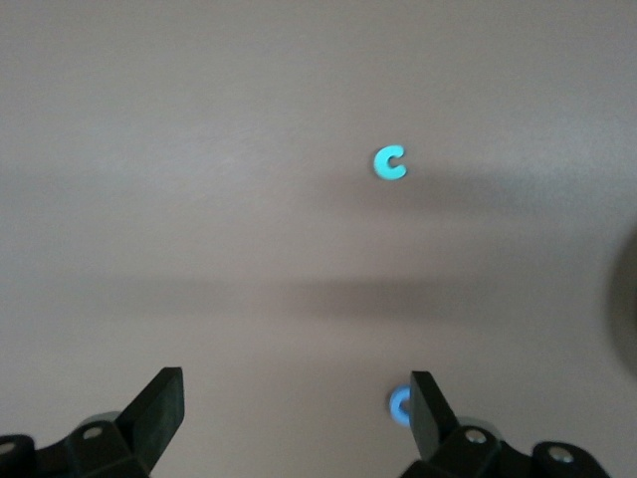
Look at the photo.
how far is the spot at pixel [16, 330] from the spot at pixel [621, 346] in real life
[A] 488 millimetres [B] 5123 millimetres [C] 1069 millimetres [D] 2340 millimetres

A

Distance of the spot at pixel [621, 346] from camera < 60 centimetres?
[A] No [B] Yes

B

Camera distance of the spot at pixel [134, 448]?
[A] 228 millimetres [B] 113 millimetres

B

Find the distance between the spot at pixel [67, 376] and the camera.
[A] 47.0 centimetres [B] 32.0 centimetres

B

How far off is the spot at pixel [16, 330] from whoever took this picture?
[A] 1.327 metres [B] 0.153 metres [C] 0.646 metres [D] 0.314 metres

D

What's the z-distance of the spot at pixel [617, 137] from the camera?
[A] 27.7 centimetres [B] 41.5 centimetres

A

